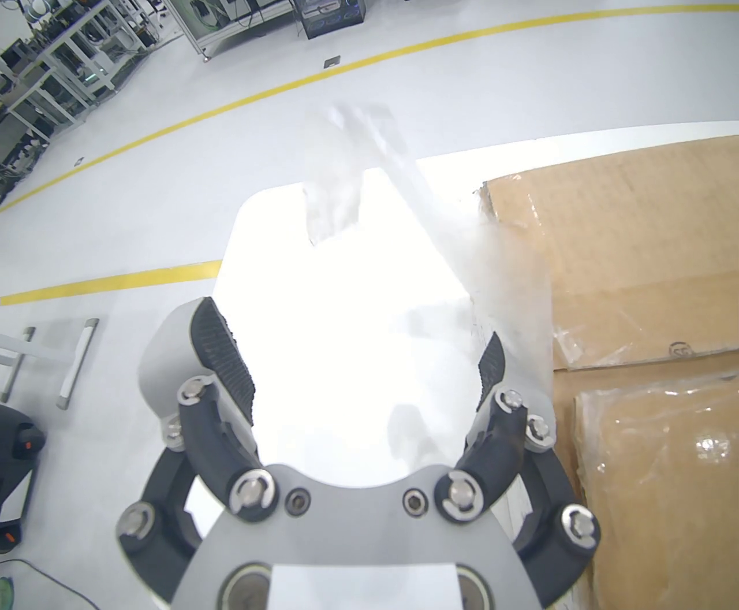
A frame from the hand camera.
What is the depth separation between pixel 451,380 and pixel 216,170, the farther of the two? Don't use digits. One hundred thirty-seven centimetres.
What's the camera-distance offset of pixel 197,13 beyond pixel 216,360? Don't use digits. Two hundred five centimetres.
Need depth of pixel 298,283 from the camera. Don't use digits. Thirty-eight centimetres.
